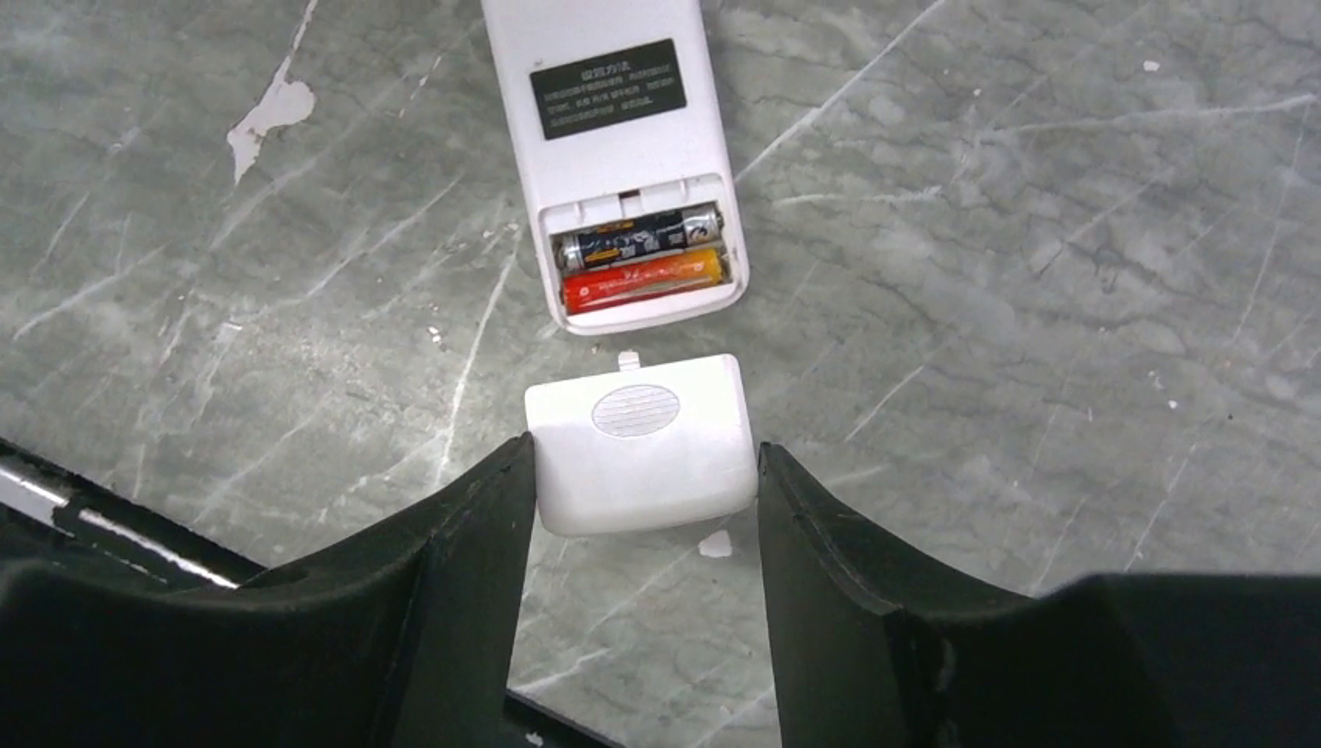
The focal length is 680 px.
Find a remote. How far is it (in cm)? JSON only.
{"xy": [616, 141], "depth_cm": 17.0}
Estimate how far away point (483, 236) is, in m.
0.192
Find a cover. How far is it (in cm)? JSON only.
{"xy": [639, 421], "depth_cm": 14.9}
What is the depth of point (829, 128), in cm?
18.7
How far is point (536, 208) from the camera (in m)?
0.173
